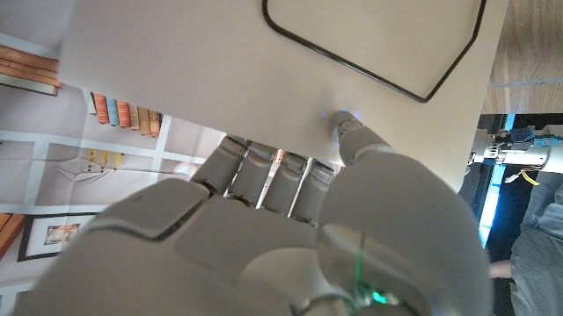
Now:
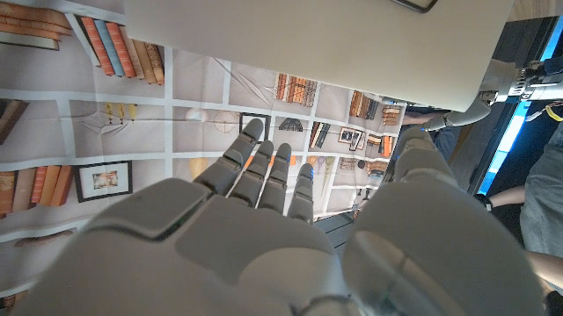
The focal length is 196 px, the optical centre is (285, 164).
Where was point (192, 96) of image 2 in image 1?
[184, 150]
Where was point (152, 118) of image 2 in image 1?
[137, 169]
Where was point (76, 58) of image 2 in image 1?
[72, 104]
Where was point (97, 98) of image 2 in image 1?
[81, 144]
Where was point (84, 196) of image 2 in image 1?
[28, 253]
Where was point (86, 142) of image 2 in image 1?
[53, 189]
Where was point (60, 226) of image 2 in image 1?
out of view
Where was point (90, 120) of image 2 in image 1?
[66, 166]
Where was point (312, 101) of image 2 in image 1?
hidden
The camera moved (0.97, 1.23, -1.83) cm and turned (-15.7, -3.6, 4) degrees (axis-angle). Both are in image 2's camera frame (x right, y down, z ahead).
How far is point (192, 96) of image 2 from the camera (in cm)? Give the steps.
Match in image 1: (184, 150)
Lens distortion: small
With the camera's turn undone = (184, 150) rotated by (15.7, 3.6, -4) degrees = (192, 102)
Shift in y = 102 - 96 = 6 px, too small to triangulate
Estimated depth ≈ 54.4 cm
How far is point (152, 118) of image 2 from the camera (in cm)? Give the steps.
Match in image 1: (137, 169)
Lens distortion: small
With the camera's turn undone = (137, 169) rotated by (15.7, 3.6, -4) degrees = (151, 125)
Shift in y = 125 - 118 = 7 px, too small to triangulate
Estimated depth ≈ 51.4 cm
